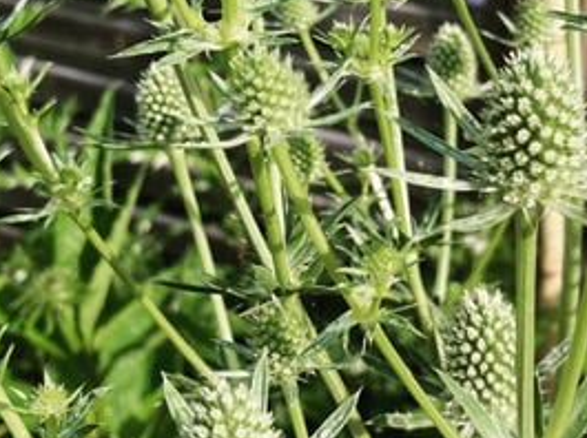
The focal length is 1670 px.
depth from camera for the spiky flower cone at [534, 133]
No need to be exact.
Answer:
Approximately 0.28 m.
